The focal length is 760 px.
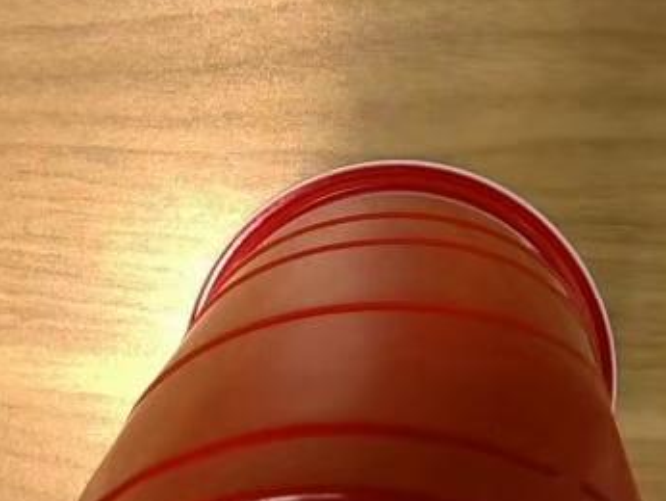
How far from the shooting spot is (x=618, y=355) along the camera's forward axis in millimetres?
156

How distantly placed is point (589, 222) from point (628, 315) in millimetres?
21

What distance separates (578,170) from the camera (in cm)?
15.0

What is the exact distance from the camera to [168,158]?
0.518 ft

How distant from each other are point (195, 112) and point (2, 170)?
0.044m

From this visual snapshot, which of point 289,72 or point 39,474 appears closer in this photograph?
point 289,72

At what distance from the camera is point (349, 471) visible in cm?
5.3

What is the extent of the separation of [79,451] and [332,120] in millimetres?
96

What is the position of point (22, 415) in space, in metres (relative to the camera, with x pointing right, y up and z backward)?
(-0.072, -0.038, -0.172)

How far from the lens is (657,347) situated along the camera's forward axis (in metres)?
0.155

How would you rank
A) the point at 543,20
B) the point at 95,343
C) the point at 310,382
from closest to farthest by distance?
the point at 310,382, the point at 543,20, the point at 95,343

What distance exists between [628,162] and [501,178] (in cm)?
2.5

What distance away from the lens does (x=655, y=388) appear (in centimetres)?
15.7

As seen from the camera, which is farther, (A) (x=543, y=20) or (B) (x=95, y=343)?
(B) (x=95, y=343)

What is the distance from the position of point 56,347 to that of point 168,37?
0.072 m

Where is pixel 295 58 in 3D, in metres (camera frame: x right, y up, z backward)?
(-0.007, 0.037, -0.152)

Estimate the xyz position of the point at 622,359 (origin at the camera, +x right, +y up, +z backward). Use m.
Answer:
(0.061, -0.023, -0.156)

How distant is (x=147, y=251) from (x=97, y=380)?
0.108ft

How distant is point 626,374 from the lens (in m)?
0.157

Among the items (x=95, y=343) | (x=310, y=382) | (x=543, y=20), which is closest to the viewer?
(x=310, y=382)

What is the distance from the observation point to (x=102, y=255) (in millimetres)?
163

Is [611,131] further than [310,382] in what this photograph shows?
Yes

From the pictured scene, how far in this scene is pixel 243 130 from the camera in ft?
0.509
